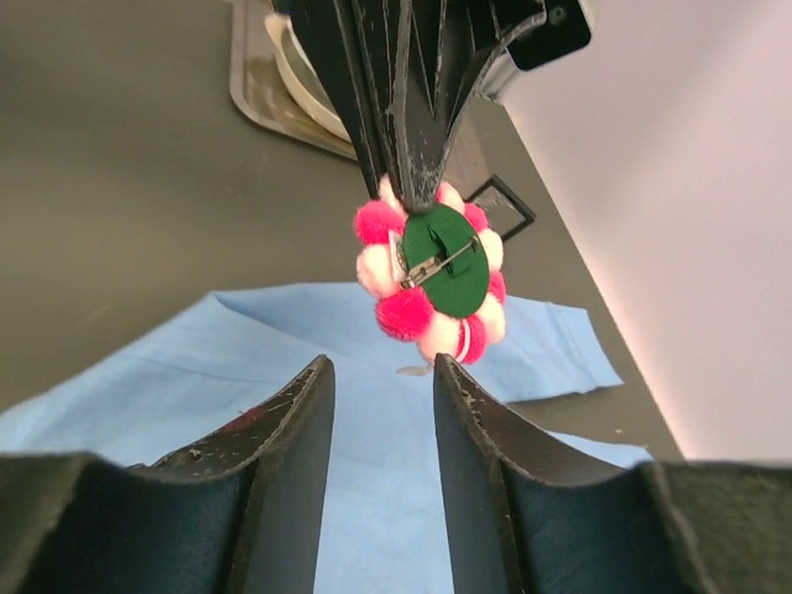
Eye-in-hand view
To center the gripper on the cloth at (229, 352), go left or right?
Answer:
left
From the tips of the fingers, how far forward along the approach axis is the cloth? I need it in cm. A rough figure will do.
Answer:
9 cm
